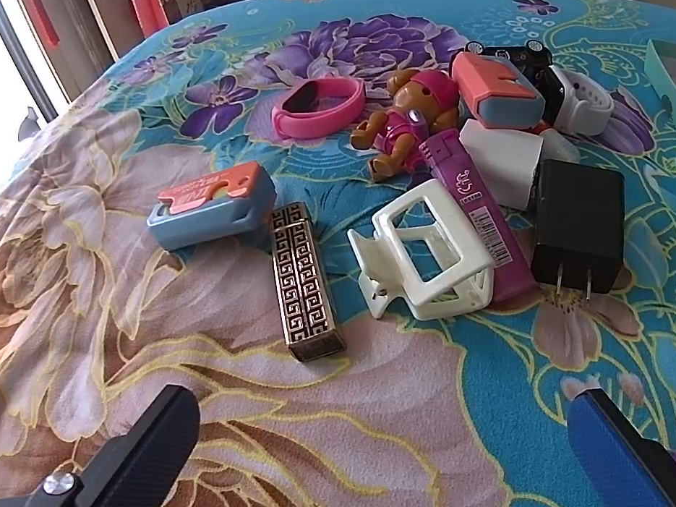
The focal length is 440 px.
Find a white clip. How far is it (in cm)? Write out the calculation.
Location: (390, 275)
Opposite edges: (383, 207), (450, 316)
Apparent span = √((450 - 383)² + (316 - 207)²) = 128 px
Actual span ≈ 5.2 cm
Distance = focal length · actual span / apparent span = 440 · 5.2 / 128 = 17.9 cm
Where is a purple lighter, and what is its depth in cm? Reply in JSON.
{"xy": [442, 152], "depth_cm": 19.4}
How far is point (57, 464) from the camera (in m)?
0.148
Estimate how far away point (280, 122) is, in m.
0.266
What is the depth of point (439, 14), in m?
0.375
